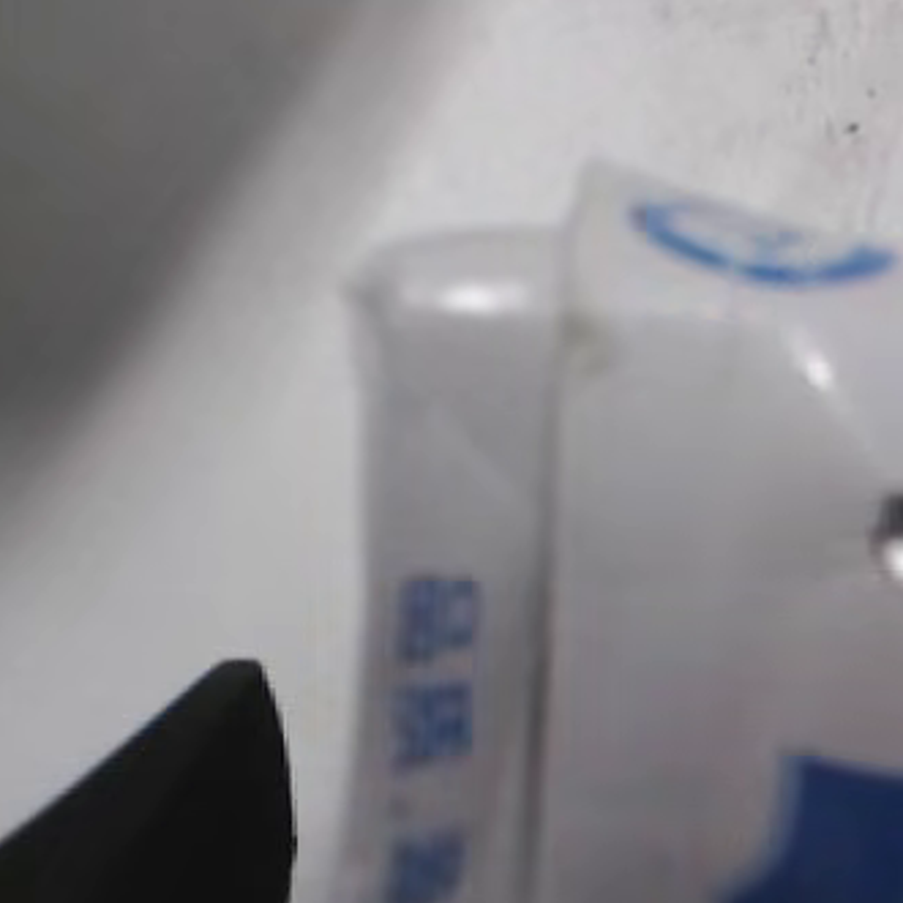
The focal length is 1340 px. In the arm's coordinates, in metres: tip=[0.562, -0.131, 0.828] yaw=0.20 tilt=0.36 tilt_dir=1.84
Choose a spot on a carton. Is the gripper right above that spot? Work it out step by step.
Carton: at (729, 784)
Spot straight below the gripper: (639, 768)
Gap right in the picture ≈ 0.005 m
Gap up in the picture ≈ 0.015 m
Picture right, in the arm's axes = (cos(yaw), sin(yaw)) = (cos(0.20), sin(0.20)) = (0.980, 0.199)
Picture up, in the arm's axes = (-sin(yaw), cos(yaw)) = (-0.199, 0.980)
Move = gap right × picture right + gap up × picture up = 0.005 × (0.980, 0.199) + 0.015 × (-0.199, 0.980) = (0.002, 0.016) m
Goal = tip + move = (0.562, -0.131) + (0.002, 0.016) = (0.564, -0.115) m
Distance to move = √(0.002² + 0.016²) = 0.016 m
Lined up (within 0.02 m)? 0.016 < 0.02, so yes
